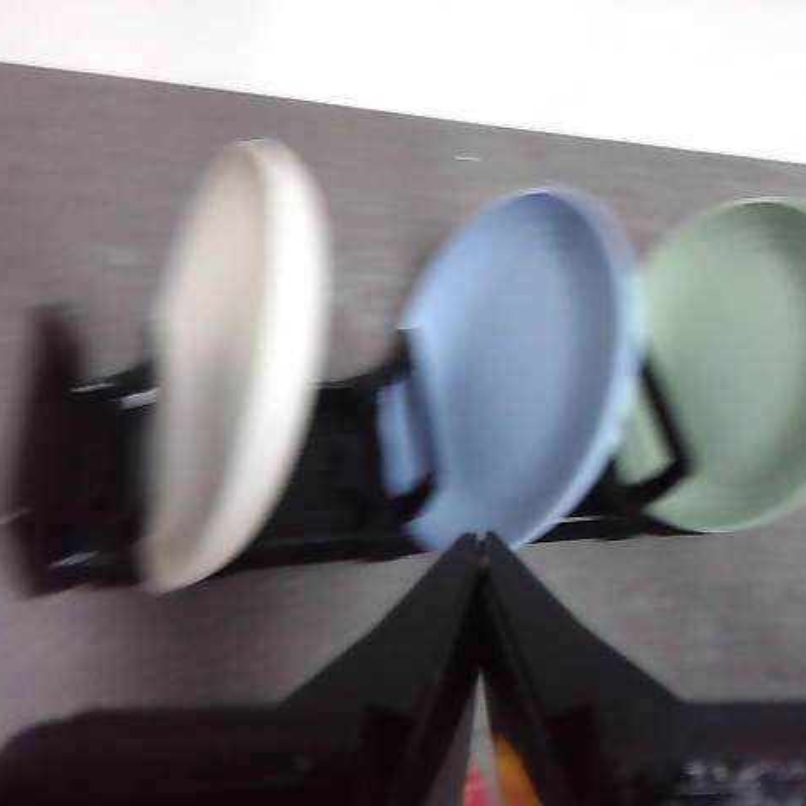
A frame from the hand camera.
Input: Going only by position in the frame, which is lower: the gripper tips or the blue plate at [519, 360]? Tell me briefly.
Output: The gripper tips are lower in the frame.
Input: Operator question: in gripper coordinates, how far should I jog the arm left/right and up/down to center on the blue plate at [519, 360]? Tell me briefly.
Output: Go 2.3 cm right and 5.6 cm down.
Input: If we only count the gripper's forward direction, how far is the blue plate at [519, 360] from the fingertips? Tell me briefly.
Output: 30.5 cm.
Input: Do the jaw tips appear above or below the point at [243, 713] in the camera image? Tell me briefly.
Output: The jaw tips appear above the point at [243, 713] in the camera image.
